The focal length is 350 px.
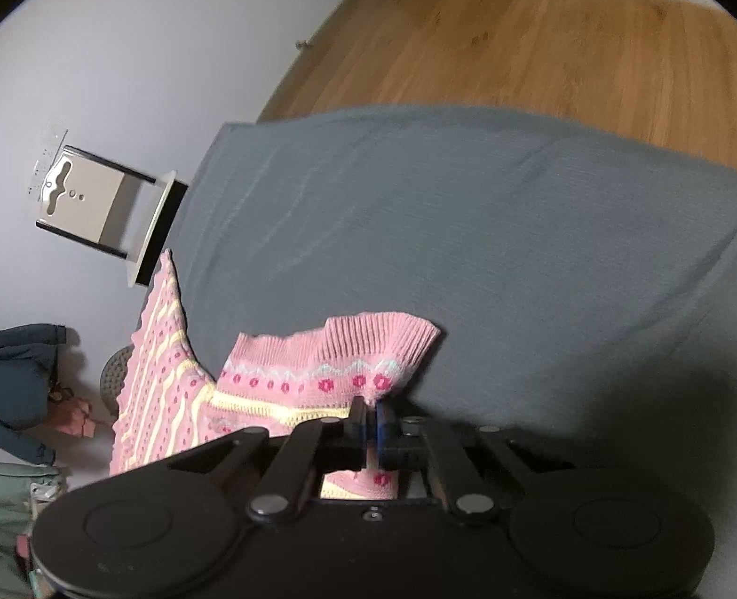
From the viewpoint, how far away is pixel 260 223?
25.6 centimetres

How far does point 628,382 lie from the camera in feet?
0.278

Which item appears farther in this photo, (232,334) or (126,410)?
(126,410)

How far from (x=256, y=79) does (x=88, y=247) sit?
1.099 m

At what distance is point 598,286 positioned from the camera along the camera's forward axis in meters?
0.099

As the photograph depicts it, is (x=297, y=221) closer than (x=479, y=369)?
No

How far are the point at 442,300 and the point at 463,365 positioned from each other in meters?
0.028

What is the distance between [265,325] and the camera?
0.214 metres

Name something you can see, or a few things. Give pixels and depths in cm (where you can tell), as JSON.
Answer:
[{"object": "pink knitted sweater", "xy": [292, 386]}, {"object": "grey sheet", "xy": [461, 230], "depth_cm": 14.1}]

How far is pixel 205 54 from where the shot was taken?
1173 millimetres

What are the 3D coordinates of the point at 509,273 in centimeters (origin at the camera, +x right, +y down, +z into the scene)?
(5.2, -1.0, 12.2)

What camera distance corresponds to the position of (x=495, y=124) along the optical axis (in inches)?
5.59

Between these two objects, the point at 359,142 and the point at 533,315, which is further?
the point at 359,142

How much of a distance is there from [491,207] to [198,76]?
1665 mm

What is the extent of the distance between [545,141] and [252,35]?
1.782 m

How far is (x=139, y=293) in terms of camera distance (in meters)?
1.429

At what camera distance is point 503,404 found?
11.0cm

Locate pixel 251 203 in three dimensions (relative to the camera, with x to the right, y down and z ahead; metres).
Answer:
(-0.099, -0.083, 0.279)
